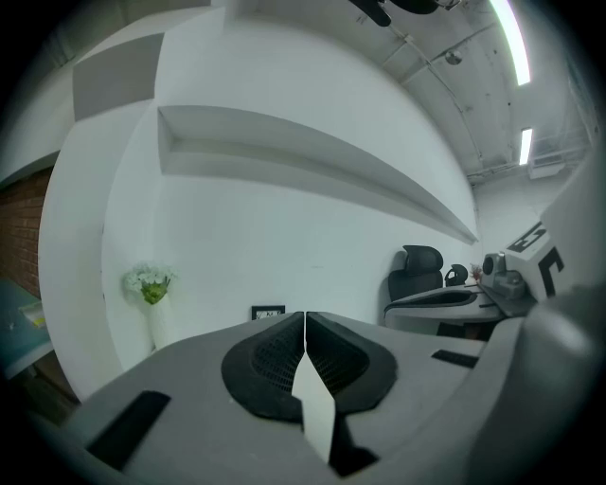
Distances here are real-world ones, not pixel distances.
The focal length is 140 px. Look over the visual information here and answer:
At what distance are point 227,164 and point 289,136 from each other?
228 mm

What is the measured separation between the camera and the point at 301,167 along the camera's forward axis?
0.528m

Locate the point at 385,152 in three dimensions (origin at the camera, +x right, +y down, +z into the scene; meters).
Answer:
(0.354, -0.384, 0.510)

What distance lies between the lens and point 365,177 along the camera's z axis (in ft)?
2.138

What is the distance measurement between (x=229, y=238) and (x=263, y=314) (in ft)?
0.875

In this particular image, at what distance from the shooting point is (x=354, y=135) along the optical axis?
0.439 metres

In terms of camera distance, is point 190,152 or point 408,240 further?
point 408,240

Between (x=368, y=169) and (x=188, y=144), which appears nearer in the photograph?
(x=188, y=144)

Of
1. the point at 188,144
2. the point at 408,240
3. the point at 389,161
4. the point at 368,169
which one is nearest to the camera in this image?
the point at 188,144

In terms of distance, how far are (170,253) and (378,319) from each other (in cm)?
93.4

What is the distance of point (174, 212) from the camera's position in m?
0.348

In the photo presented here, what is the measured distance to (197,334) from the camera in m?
0.343

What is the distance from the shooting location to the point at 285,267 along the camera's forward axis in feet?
1.574

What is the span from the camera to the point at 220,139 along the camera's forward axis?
0.398m

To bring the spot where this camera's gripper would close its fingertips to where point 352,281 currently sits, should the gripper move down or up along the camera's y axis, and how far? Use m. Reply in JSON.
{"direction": "down", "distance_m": 0.123}

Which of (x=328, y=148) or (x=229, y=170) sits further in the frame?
(x=328, y=148)

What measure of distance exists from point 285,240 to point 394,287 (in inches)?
22.85

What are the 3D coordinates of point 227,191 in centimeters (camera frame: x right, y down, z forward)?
(-24.7, -16.2, 41.8)

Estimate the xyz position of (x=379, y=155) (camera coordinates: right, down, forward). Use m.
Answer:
(0.304, -0.347, 0.487)

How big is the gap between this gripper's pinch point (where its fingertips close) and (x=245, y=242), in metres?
0.380

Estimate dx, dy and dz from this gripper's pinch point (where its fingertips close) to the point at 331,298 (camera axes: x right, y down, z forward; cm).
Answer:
(10.5, 17.8, 43.5)

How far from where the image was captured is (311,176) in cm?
54.3

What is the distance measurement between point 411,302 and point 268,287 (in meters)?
0.412

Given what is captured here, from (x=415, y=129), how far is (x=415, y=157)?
0.416 metres

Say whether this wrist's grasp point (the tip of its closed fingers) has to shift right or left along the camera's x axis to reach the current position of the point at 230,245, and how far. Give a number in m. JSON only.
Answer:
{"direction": "left", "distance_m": 0.235}

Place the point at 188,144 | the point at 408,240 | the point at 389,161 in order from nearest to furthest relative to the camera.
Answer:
1. the point at 188,144
2. the point at 389,161
3. the point at 408,240

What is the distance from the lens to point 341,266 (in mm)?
572
